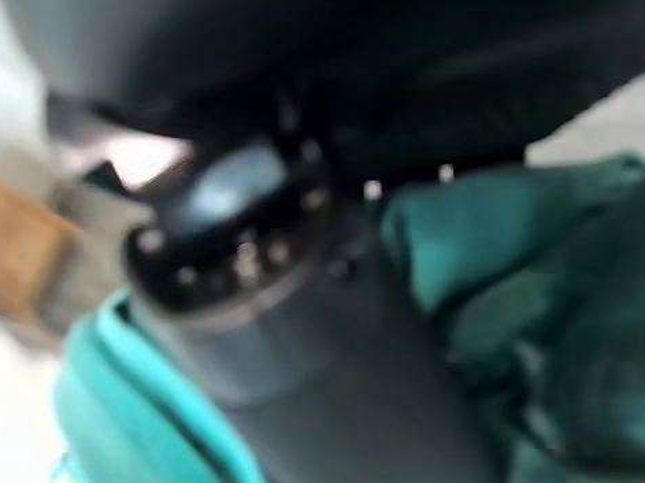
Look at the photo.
What's the distance to the surface at (45, 111) from the camera position in m? Leave out the unit. 0.060
What distance separates the surface at (579, 441) from the camera in m? Leave out the unit. 0.073
Give me the depth of the surface at (175, 452). Report lengths in m. Leave out the unit. 0.089
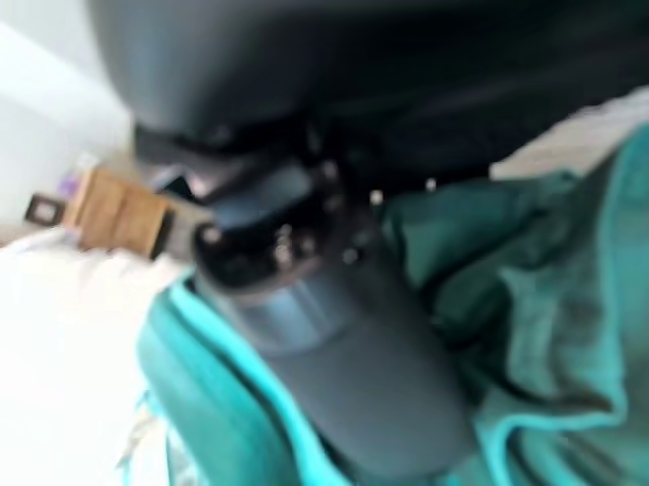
What's the distance to the surface at (575, 239) from the camera position in m? Leave out the unit. 0.078
What distance separates the surface at (602, 189) from the camera in m? Leave out the unit. 0.076
Give me the depth of the surface at (379, 430). Report lengths in m. Leave out the unit. 0.079
